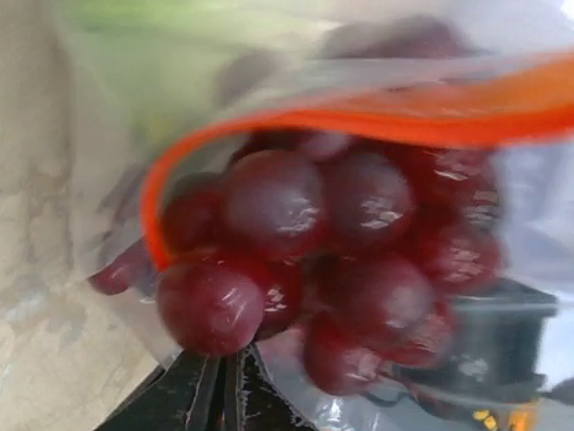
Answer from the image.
Question: Of the spot at pixel (445, 400) and the spot at pixel (47, 423), which sits deeper in the scene?
Answer: The spot at pixel (445, 400).

Question: Of the spot at pixel (215, 376) and the spot at pixel (30, 353), which sits deeper in the scene?
Answer: The spot at pixel (30, 353).

Question: Of the spot at pixel (26, 400) and the spot at pixel (152, 391), which sits deeper in the scene?
Answer: The spot at pixel (26, 400).

Question: Give me the range from the camera to the spot at pixel (132, 380). Spell it out.
Answer: Thirty-two centimetres.

Question: How far does the spot at pixel (30, 353) sit from the spot at pixel (215, 376)? Spell it out.
Answer: Twenty centimetres.

Question: how far is it the spot at pixel (26, 400) to the spot at pixel (132, 380)
Spell it out.
Answer: Six centimetres.

